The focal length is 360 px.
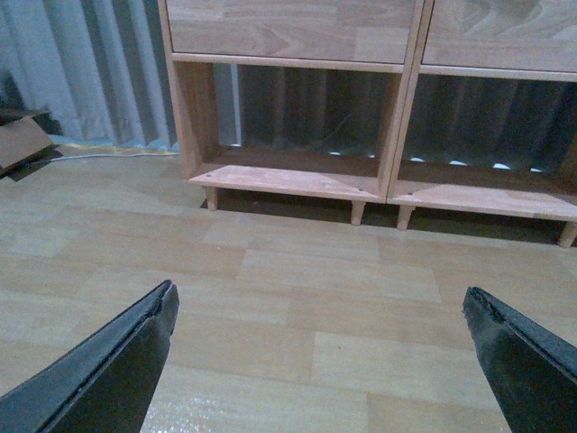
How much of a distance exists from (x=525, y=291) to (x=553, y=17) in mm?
605

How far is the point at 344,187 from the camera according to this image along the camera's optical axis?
1075 mm

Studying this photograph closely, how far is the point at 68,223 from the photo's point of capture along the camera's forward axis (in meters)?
1.066

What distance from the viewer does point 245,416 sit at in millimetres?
604

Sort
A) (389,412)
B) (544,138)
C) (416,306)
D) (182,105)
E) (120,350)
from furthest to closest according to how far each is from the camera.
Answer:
(544,138) → (182,105) → (416,306) → (389,412) → (120,350)

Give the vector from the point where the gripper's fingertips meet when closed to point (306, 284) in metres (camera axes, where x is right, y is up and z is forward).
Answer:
(0.034, -0.131, 0.772)

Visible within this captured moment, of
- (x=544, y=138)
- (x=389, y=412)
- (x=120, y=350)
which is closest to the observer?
(x=120, y=350)

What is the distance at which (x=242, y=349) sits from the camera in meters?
0.715

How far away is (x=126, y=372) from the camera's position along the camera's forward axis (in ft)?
0.248

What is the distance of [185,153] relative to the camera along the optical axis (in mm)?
1058

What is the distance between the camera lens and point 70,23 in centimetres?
124.2

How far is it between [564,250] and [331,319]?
0.729 metres

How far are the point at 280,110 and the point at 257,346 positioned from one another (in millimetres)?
864

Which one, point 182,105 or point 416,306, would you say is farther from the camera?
point 182,105

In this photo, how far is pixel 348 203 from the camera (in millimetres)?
1196

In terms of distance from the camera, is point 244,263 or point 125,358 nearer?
point 125,358

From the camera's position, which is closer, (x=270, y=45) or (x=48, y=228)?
(x=270, y=45)

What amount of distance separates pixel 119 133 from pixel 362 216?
104.4 cm

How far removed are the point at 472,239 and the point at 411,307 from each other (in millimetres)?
361

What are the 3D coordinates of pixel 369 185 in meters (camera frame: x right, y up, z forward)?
(0.244, 0.109, 1.086)

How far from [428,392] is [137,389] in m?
0.691

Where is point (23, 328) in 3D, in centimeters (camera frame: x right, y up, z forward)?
(-54.8, -22.2, 73.8)

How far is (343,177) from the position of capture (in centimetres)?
113.1

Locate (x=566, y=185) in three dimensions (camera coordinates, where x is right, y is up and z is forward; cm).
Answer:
(87.9, 11.4, 112.5)

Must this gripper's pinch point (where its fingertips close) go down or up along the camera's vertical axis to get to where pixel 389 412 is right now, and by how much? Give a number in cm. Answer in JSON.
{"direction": "down", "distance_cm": 30.7}

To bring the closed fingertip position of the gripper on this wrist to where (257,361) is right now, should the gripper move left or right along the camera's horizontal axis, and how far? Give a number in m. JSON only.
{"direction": "left", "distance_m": 0.069}

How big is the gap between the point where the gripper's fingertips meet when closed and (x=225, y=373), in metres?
0.637
